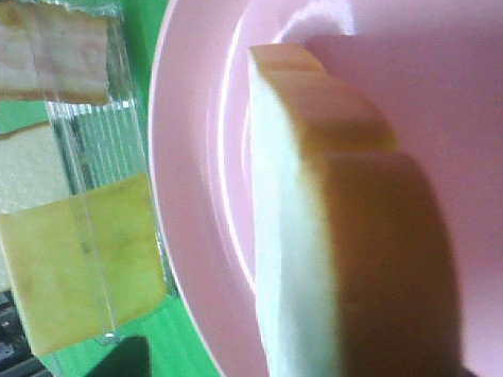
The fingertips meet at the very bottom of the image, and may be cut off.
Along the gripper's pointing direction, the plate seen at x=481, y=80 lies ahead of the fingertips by 3.7 centimeters.
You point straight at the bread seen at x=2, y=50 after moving 10.3 centimeters left and 6.3 centimeters up.
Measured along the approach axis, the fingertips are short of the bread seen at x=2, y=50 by 13.8 centimeters.
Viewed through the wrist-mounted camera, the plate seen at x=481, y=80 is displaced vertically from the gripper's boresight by 6.0 centimeters up.
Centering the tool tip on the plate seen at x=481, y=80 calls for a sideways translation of 5.7 centimeters right.
